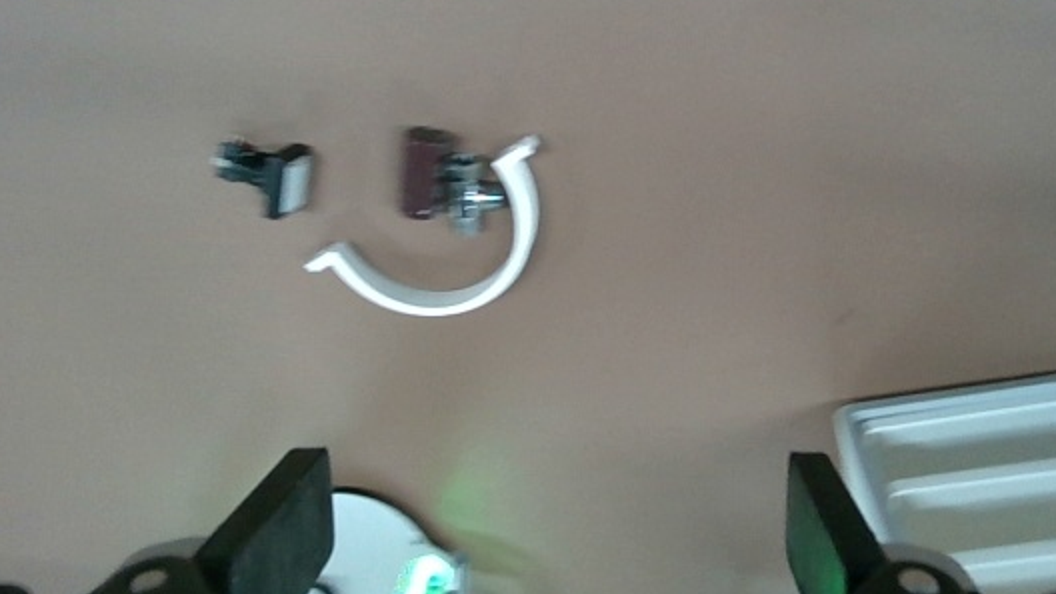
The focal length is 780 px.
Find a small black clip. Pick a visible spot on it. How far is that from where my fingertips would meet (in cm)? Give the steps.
Where the fingertips would meet: pixel (559, 495), depth ≈ 16.4 cm
Small black clip: pixel (273, 175), depth ≈ 54.1 cm
Forward = object depth − fingertip depth = 54.1 − 16.4 = 37.7 cm
Right of the fingertips ≈ -22.4 cm
Down from the fingertips ≈ -8.2 cm
Distance = √(forward² + right² + down²) = √(37.7² + (-22.4)² + (-8.2)²) = 44.6 cm
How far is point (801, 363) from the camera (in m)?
0.606
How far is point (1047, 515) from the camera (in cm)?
52.2
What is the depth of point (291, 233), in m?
0.593
